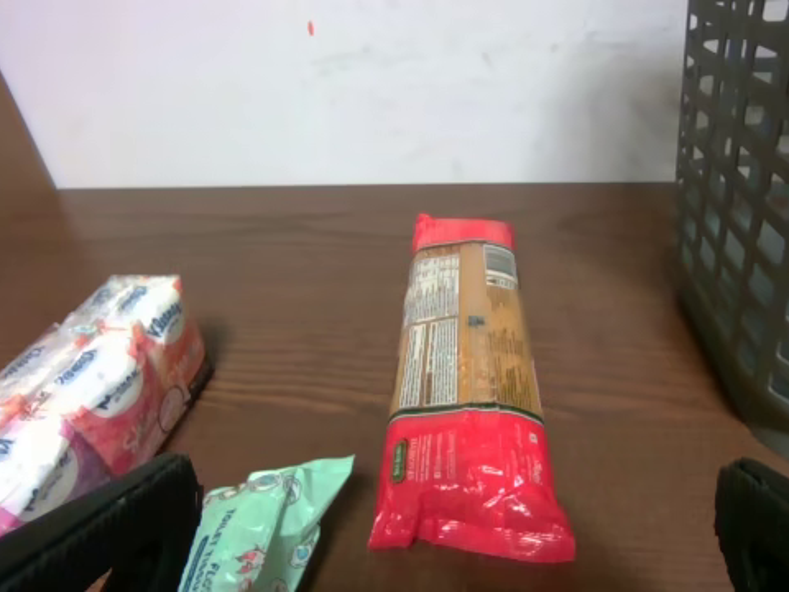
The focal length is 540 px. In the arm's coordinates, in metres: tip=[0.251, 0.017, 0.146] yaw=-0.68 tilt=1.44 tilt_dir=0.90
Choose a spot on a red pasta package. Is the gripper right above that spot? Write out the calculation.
Red pasta package: pixel (467, 395)
Where the gripper would land: below the image
Offset right in the image ≈ 0.002 m
Offset up in the image ≈ 0.152 m
Image right, in the arm's axes = (cos(yaw), sin(yaw)) = (cos(-0.68), sin(-0.68)) = (0.778, -0.629)
Image up, in the arm's axes = (-sin(yaw), cos(yaw)) = (0.629, 0.778)
Move = offset right × image right + offset up × image up = 0.002 × (0.778, -0.629) + 0.152 × (0.629, 0.778) = (0.097, 0.117) m
Target = tip + move = (0.251, 0.017) + (0.097, 0.117) = (0.348, 0.134) m
Length of the move = √(0.097² + 0.117²) = 0.152 m
Lined up (within 0.02 m)? 0.152 ≥ 0.02, so no
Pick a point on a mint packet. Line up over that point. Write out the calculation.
Mint packet: pixel (263, 518)
Where the gripper would land: below the image
Offset right in the image ≈ -0.082 m
Offset up in the image ≈ 0.070 m
Image right, in the arm's axes = (cos(yaw), sin(yaw)) = (cos(-0.68), sin(-0.68)) = (0.778, -0.629)
Image up, in the arm's axes = (-sin(yaw), cos(yaw)) = (0.629, 0.778)
Move = offset right × image right + offset up × image up = -0.082 × (0.778, -0.629) + 0.070 × (0.629, 0.778) = (-0.020, 0.106) m
Target = tip + move = (0.251, 0.017) + (-0.020, 0.106) = (0.231, 0.123) m
Length of the move = √((-0.020)² + 0.106²) = 0.108 m
Lined up to begin with (within 0.02 m)? 0.108 ≥ 0.02, so no
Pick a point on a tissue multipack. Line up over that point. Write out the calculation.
Tissue multipack: pixel (76, 395)
Where the gripper would land: below the image
Offset right in the image ≈ -0.184 m
Offset up in the image ≈ 0.123 m
Image right, in the arm's axes = (cos(yaw), sin(yaw)) = (cos(-0.68), sin(-0.68)) = (0.778, -0.629)
Image up, in the arm's axes = (-sin(yaw), cos(yaw)) = (0.629, 0.778)
Move = offset right × image right + offset up × image up = -0.184 × (0.778, -0.629) + 0.123 × (0.629, 0.778) = (-0.066, 0.211) m
Target = tip + move = (0.251, 0.017) + (-0.066, 0.211) = (0.185, 0.228) m
Length of the move = √((-0.066)² + 0.211²) = 0.221 m
Lined up to begin with (within 0.02 m)? 0.221 ≥ 0.02, so no
